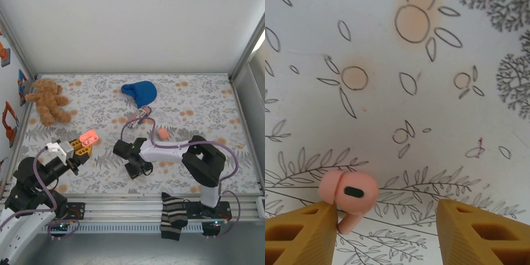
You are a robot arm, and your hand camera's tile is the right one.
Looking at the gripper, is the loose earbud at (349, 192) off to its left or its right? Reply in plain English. Relative to my fingers, the loose earbud at (349, 192) is on my left.
